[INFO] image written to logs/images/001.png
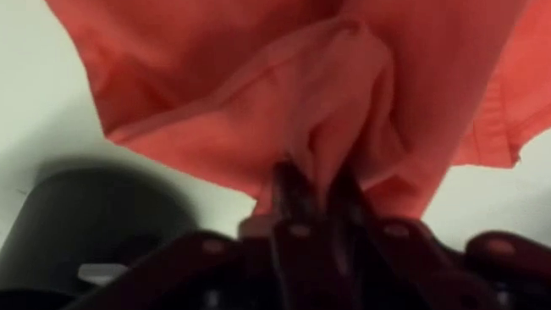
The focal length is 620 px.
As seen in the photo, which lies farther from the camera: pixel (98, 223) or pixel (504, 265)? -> pixel (98, 223)
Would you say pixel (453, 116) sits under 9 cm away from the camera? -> no
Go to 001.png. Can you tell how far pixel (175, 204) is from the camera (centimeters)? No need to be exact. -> 35
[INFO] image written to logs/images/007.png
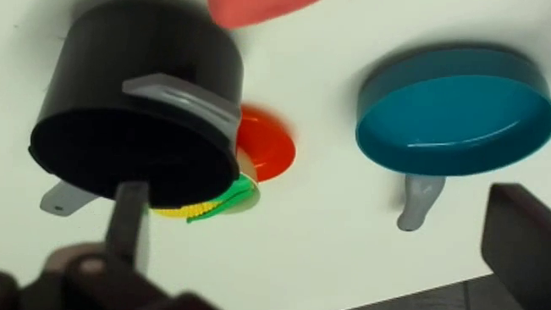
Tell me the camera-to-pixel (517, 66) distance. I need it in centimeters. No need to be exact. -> 37
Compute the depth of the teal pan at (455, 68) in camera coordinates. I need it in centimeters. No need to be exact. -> 37
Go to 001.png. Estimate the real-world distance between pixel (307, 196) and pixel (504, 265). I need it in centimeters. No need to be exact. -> 4
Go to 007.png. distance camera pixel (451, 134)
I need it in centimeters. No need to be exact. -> 44
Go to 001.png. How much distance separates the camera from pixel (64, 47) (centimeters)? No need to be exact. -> 29
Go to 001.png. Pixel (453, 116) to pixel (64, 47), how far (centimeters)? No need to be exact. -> 19
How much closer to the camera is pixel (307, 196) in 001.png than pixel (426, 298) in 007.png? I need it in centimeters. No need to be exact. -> 97
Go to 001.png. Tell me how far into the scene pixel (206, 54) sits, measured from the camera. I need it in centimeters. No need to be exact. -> 20
